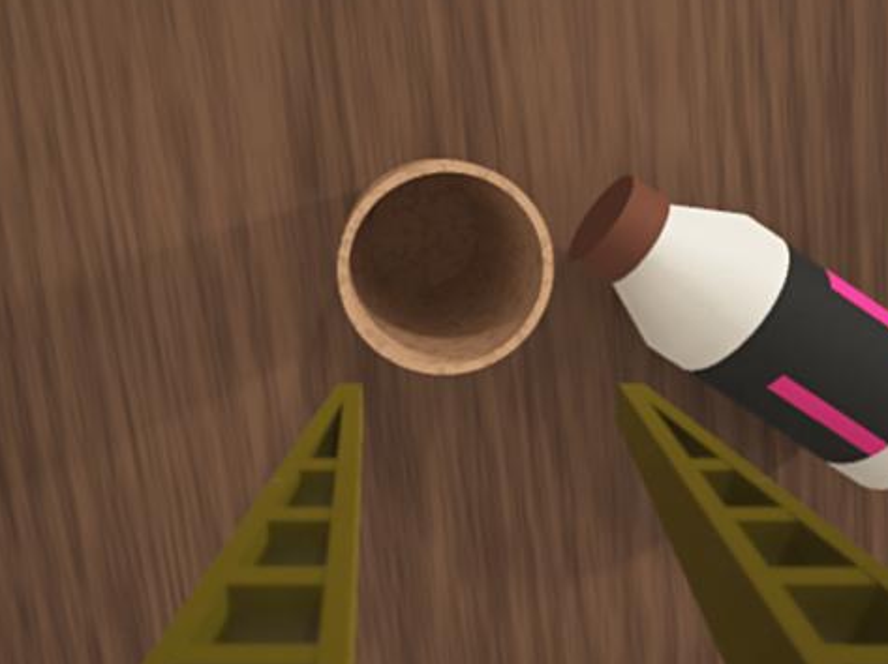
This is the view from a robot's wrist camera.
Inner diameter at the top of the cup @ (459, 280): 5 centimeters
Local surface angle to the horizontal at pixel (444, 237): 0 degrees
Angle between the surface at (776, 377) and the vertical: 62 degrees
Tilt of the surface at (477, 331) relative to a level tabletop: 88 degrees
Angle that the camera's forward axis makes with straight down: 15 degrees
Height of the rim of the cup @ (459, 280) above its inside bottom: 7 centimeters
